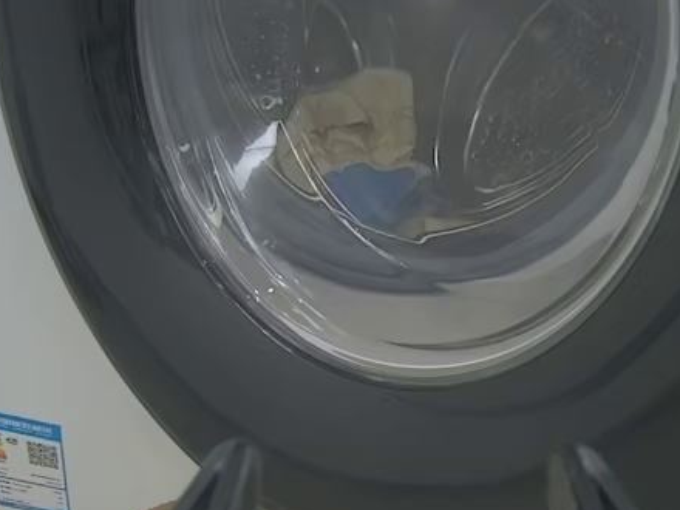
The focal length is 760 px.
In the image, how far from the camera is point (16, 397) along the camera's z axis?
23.23 inches

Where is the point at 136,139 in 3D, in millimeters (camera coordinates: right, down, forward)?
(-116, -64, 460)

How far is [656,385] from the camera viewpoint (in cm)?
26.9

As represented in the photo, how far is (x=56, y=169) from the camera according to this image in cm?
45.7

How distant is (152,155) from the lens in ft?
1.51

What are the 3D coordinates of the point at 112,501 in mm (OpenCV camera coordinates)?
(-188, 205, 622)

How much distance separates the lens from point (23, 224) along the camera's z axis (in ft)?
1.71

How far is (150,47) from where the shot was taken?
17.81 inches

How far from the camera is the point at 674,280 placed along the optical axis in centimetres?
26.3

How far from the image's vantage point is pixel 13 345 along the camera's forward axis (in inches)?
22.40

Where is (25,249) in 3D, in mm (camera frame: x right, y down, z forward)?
(-210, -2, 530)

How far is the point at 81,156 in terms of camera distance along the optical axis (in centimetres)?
45.7
